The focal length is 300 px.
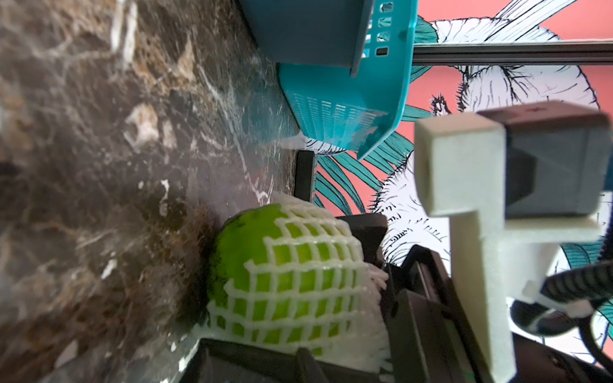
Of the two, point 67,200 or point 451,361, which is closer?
point 67,200

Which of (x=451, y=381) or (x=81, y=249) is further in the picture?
(x=451, y=381)

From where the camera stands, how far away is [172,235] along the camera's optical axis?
0.350 ft

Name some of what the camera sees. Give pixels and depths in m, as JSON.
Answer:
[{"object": "netted custard apple", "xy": [287, 287], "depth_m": 0.121}]

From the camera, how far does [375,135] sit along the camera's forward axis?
0.336 meters

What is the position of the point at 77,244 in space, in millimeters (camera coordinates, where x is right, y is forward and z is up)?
(-53, 61, -12)

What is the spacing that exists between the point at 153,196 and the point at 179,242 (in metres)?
0.028

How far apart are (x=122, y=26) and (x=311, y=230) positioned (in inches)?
3.90

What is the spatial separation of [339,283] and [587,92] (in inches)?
34.64

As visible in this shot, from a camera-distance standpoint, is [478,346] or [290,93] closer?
[478,346]

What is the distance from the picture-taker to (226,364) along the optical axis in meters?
0.108

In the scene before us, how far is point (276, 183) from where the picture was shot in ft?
1.098

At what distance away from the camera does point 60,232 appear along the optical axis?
0.056m

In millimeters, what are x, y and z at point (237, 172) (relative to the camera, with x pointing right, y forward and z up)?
(-44, 183, 11)

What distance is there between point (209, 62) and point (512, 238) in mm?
127

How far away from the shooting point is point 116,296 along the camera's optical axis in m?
0.077

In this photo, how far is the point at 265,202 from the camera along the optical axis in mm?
279

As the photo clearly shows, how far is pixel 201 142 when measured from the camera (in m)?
0.125
